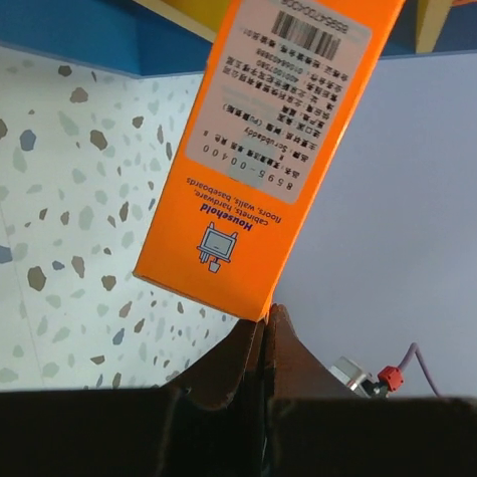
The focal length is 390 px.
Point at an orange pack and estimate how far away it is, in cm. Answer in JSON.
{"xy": [290, 64], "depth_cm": 10.3}
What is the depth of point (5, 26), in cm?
24.3
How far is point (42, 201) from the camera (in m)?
0.287
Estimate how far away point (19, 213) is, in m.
0.269
